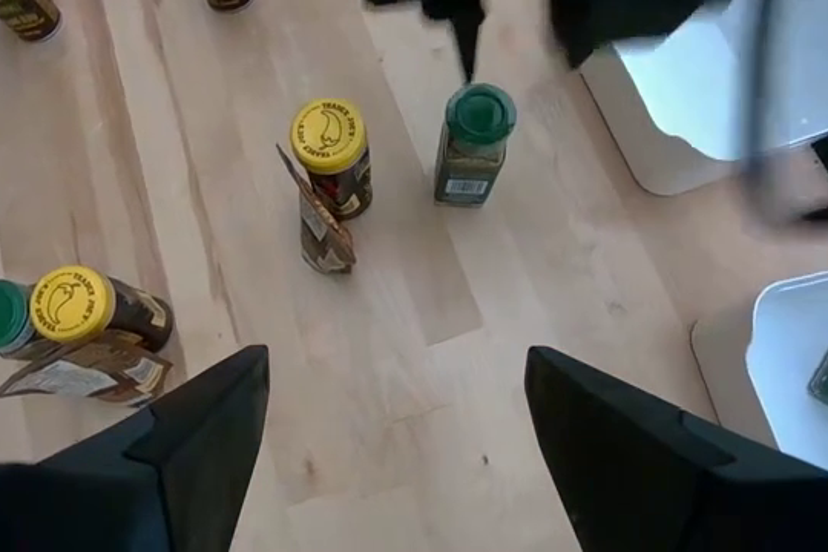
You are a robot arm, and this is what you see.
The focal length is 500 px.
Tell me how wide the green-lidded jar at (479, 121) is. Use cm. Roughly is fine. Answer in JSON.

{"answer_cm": 4}

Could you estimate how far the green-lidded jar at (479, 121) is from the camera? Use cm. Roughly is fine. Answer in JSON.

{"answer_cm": 31}

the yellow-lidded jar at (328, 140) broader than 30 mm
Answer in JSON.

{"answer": true}

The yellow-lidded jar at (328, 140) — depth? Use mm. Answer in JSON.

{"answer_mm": 314}

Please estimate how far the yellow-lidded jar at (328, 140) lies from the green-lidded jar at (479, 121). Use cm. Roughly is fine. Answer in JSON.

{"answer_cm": 9}

